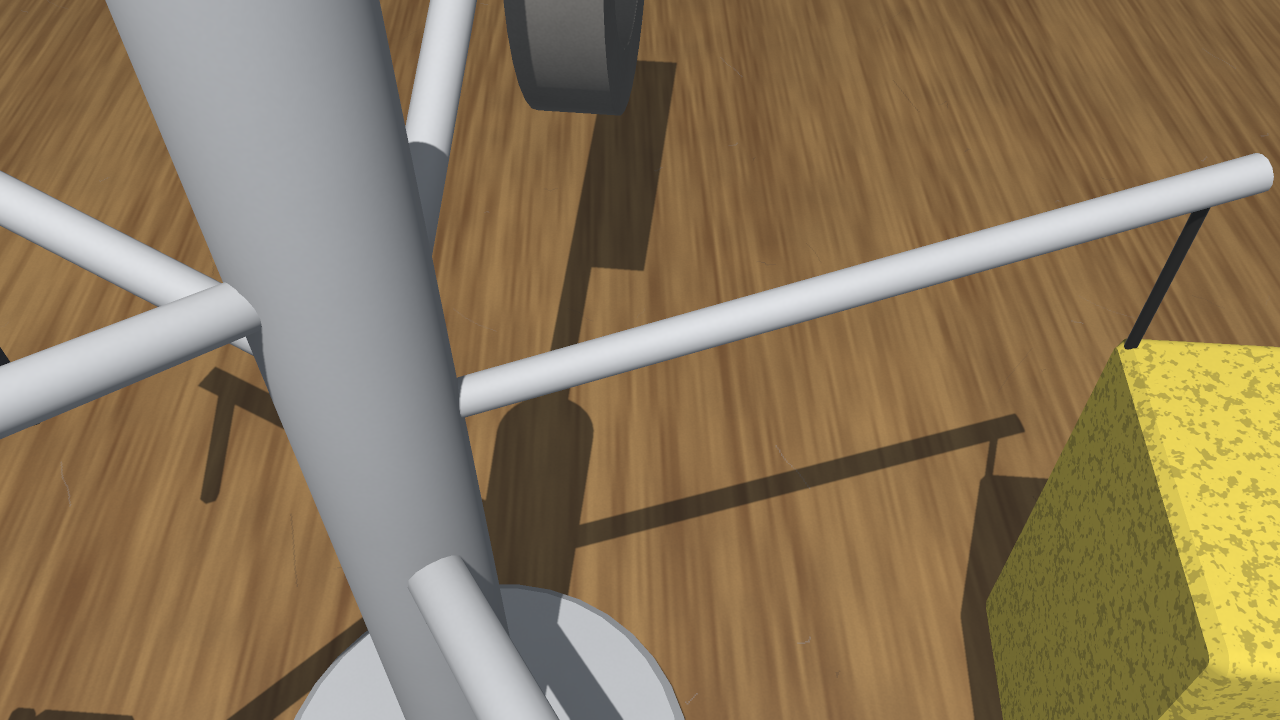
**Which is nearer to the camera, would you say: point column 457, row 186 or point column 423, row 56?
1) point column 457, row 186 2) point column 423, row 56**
2

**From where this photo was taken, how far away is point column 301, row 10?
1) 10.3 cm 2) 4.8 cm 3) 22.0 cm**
1

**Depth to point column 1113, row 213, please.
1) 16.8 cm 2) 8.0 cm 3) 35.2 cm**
1

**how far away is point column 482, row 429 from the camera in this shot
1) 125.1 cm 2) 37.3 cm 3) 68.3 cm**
2

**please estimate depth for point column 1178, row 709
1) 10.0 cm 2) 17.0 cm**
2

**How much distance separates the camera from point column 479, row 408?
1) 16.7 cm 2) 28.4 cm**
1

